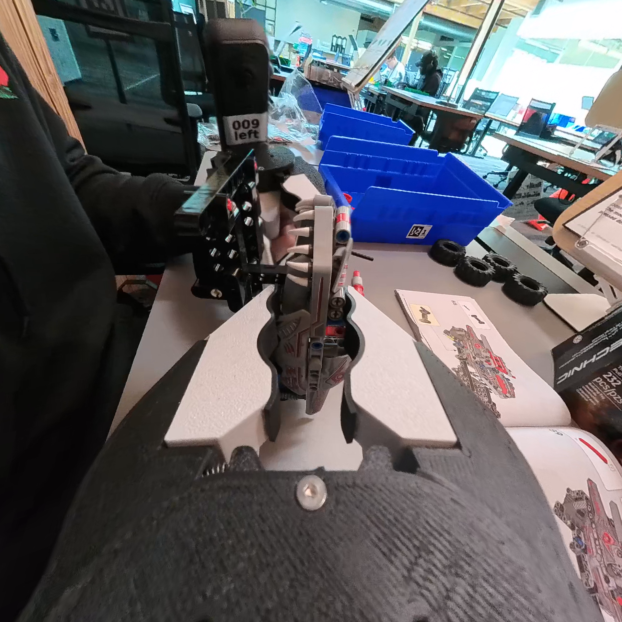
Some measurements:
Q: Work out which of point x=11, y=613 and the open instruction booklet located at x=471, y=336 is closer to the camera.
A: point x=11, y=613
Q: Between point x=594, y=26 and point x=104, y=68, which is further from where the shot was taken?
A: point x=594, y=26
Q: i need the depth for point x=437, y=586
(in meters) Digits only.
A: 0.039
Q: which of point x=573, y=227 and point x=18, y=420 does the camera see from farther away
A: point x=573, y=227
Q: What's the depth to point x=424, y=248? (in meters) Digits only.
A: 0.491
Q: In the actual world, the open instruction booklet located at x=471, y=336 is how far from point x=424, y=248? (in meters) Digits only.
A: 0.217
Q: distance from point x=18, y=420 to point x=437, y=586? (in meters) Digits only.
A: 0.232
